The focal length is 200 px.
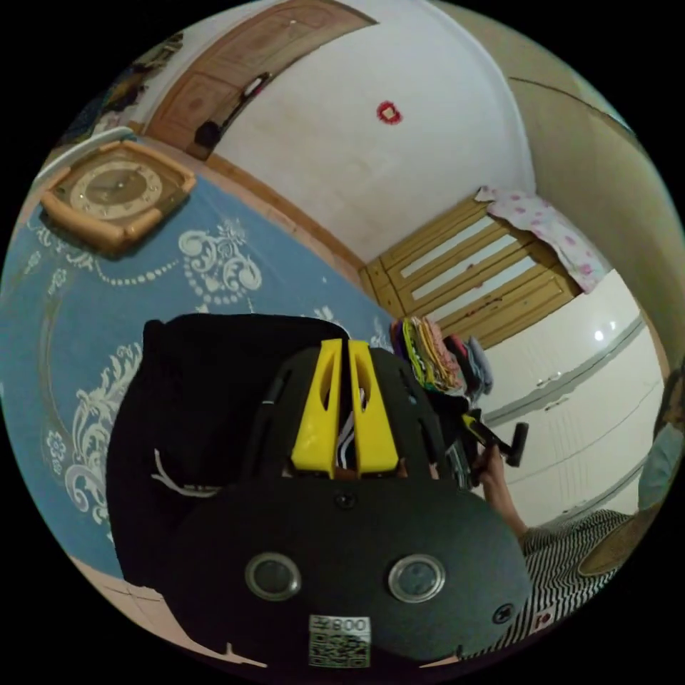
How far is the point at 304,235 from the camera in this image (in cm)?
208.9

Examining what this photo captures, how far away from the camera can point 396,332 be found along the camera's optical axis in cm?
103.9

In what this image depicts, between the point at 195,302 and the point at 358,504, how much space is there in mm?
430

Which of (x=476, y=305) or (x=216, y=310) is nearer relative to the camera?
(x=216, y=310)

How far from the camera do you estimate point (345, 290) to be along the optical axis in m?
0.866

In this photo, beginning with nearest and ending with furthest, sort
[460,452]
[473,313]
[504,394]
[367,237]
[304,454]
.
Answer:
1. [304,454]
2. [460,452]
3. [504,394]
4. [473,313]
5. [367,237]

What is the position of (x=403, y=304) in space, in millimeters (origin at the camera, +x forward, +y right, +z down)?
(2224, 665, -510)

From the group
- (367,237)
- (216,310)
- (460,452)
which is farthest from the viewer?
(367,237)

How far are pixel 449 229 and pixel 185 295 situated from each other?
105.77 inches

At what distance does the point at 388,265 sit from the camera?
2.498 meters

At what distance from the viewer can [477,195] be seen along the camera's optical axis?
1.768m

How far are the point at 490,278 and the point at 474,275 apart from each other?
17.2 cm

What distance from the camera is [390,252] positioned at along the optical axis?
8.266ft

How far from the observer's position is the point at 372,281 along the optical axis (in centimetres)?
261.8

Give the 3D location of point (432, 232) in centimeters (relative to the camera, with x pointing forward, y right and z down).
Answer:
(215.5, 110.1, -146.0)

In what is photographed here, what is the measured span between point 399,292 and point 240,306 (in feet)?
7.081

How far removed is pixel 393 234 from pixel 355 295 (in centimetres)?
201.6

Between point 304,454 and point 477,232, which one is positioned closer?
point 304,454

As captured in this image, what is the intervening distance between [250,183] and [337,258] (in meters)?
1.427

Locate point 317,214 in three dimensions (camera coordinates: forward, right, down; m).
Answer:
(2.007, -0.321, -1.547)

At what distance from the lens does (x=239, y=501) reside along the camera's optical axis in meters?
0.044

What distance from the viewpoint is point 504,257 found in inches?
60.43
